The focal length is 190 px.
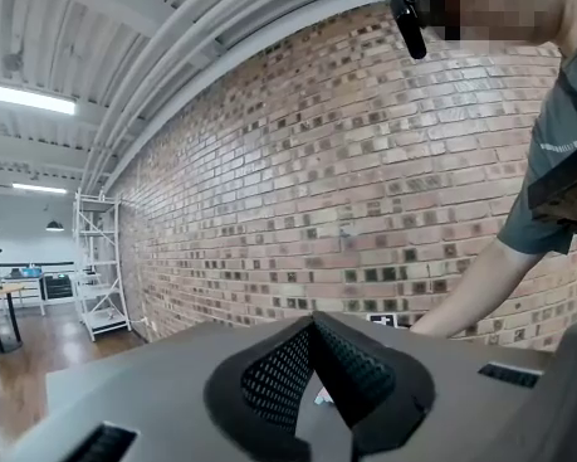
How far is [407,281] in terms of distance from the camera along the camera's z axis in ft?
1.919

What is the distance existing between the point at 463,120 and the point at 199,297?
169.5 centimetres

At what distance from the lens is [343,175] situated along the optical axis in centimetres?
70.1

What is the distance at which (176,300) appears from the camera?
142.1 centimetres

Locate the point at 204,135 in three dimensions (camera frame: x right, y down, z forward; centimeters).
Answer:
(-60.7, -65.6, 120.6)

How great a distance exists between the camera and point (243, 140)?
3.262 ft

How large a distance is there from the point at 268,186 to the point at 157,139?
66.01 inches

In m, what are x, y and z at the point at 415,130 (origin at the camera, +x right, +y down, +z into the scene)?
(0.462, -0.372, 0.547)

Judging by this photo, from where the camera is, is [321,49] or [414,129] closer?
[414,129]

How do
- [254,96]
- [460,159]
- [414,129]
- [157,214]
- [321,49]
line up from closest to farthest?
1. [460,159]
2. [414,129]
3. [321,49]
4. [254,96]
5. [157,214]

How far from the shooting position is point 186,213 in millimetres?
1289

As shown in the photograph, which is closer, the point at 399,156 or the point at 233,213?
the point at 399,156

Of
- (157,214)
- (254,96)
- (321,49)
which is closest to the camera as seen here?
(321,49)

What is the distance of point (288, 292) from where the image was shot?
2.783ft

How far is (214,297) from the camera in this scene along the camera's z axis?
1138mm

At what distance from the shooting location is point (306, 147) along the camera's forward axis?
30.97 inches

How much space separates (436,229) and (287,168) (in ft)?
2.179

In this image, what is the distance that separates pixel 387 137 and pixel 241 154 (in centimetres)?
74.7

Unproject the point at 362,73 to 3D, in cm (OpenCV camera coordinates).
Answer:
(30.9, -69.6, 63.5)

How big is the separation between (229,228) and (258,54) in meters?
1.149

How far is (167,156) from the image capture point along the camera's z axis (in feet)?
4.947

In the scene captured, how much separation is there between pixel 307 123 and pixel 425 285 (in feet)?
2.707

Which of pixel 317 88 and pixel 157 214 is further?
pixel 157 214
